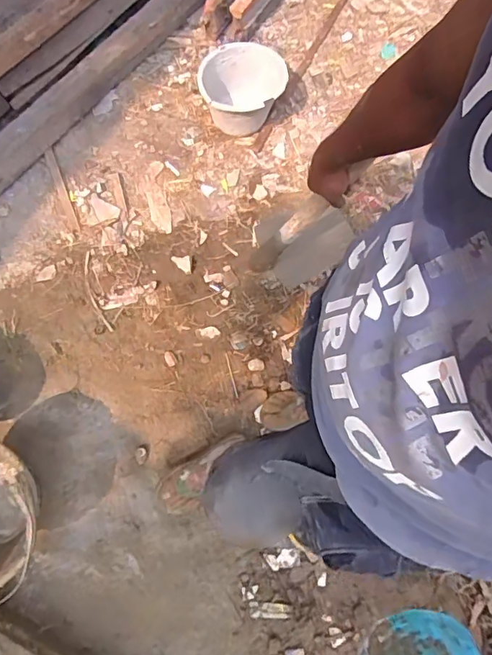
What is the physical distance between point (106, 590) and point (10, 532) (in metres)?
0.270

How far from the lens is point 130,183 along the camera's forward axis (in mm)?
1524

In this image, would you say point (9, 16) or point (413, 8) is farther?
point (413, 8)

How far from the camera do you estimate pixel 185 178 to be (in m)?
1.561

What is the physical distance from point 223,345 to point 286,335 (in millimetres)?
189

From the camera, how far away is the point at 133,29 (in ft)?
5.146

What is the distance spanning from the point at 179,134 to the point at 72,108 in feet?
1.183

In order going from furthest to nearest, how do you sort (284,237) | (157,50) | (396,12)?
(396,12) → (157,50) → (284,237)

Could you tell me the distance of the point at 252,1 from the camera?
1664 mm

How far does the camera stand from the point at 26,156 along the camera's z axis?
143.9cm

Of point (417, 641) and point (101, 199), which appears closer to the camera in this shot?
point (417, 641)

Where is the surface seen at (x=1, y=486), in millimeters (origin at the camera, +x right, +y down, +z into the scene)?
(-611, 385, 1245)

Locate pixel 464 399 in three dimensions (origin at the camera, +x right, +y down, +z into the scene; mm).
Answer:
(132, 41, 308)

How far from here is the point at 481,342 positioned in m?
0.282

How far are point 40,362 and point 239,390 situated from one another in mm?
554

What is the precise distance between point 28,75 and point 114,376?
0.946 m

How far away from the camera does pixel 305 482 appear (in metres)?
0.603

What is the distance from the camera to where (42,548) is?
1.222 meters

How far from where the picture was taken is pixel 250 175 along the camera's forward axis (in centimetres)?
159.3

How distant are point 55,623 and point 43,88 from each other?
145.1 centimetres

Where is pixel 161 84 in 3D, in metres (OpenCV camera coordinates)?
(-0.309, -0.888, 1.647)

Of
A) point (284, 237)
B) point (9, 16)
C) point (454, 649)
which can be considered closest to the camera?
point (454, 649)

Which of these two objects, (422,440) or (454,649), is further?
(454,649)
